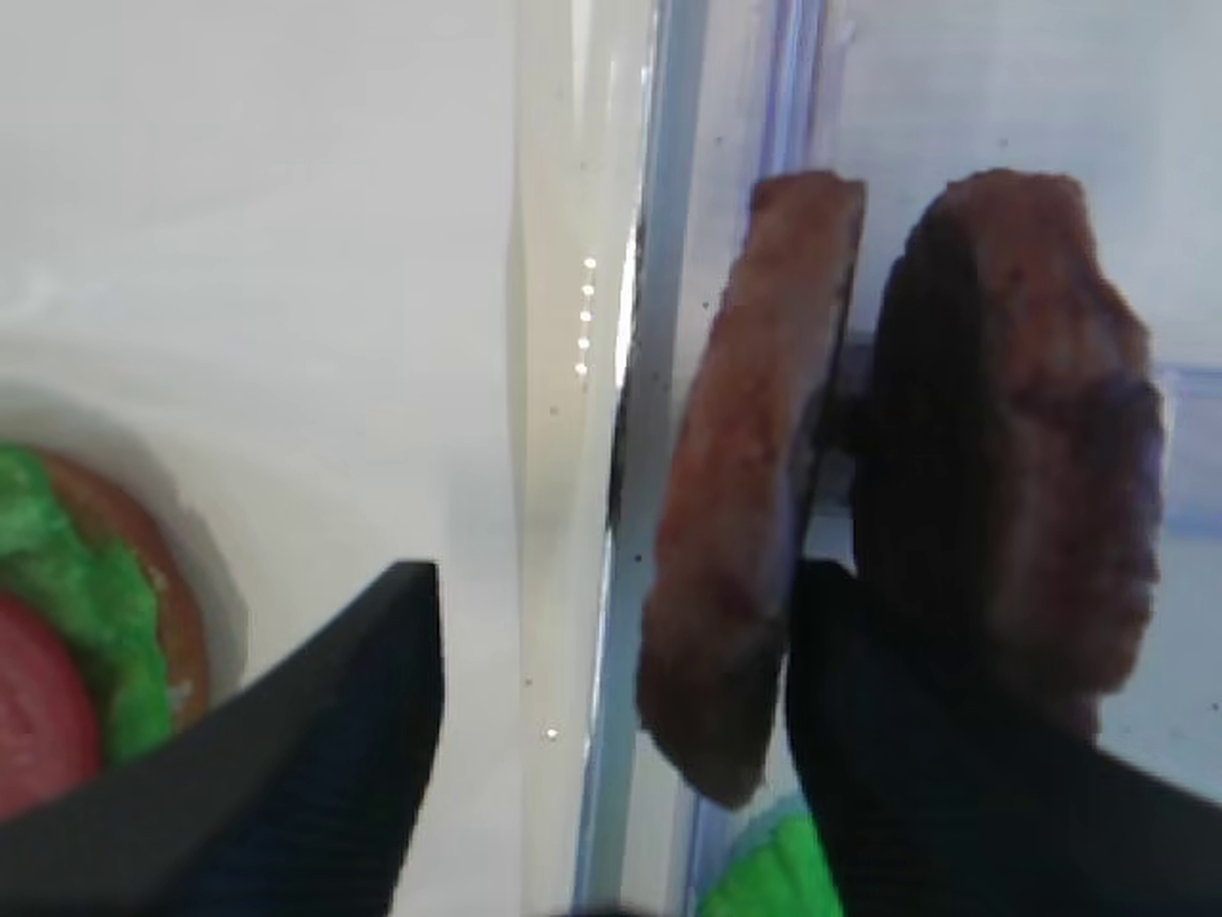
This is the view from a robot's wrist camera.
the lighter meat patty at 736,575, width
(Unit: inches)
Approximately 0.5 inches.
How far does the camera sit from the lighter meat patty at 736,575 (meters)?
About 0.101 meters.
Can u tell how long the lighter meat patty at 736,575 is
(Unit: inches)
Roughly 3.1 inches at its longest.
